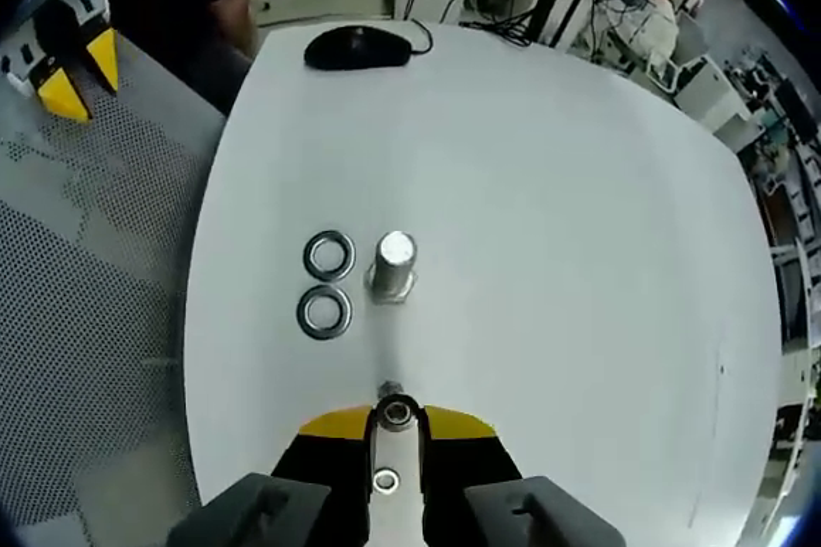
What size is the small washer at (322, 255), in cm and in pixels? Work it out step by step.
Actual size ≈ 3.5 cm
Edge pixels: (304, 255), (353, 255)
Apparent size = 353 − 304 = 49 px
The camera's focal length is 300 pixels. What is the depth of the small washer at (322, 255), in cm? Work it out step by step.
Distance = focal length × actual size / apparent size = 300 × 3.5 / 49 = 21.4 cm
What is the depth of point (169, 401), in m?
0.188
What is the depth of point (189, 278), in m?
0.196
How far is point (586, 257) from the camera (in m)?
0.209
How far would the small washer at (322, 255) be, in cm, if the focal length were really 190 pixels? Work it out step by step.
Distance = focal length × actual size / apparent size = 190 × 3.5 / 49 = 13.6 cm
